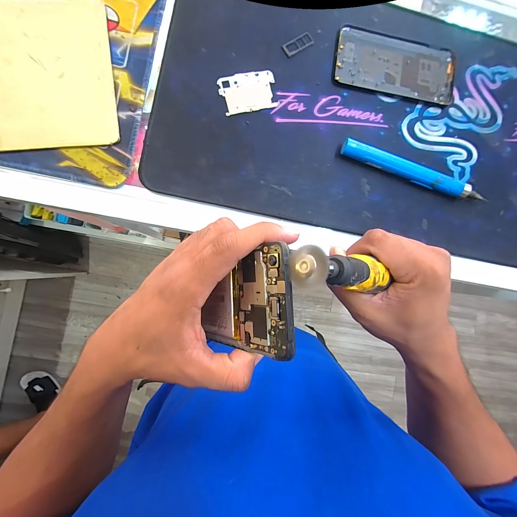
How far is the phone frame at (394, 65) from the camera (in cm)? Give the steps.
Endpoints: (336, 52), (453, 78)
True span ≈ 15.1 cm
Span in the image = √((453 - 336)² + (78 - 52)²) = 120 px
Focal length ≈ 250 px
Distance = focal length × true span / span in the image = 250 × 15.1 / 120 = 31.5 cm
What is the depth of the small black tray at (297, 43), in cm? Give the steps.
Endpoints: (284, 52), (311, 36)
True span ≈ 3.8 cm
Span in the image = √((311 - 284)² + (52 - 36)²) = 31 px
Distance = focal length × true span / span in the image = 250 × 3.8 / 31 = 30.6 cm
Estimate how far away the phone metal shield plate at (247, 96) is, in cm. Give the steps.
Endpoints: (218, 91), (275, 81)
True span ≈ 6.7 cm
Span in the image = √((275 - 218)² + (91 - 81)²) = 58 px
Distance = focal length × true span / span in the image = 250 × 6.7 / 58 = 28.9 cm
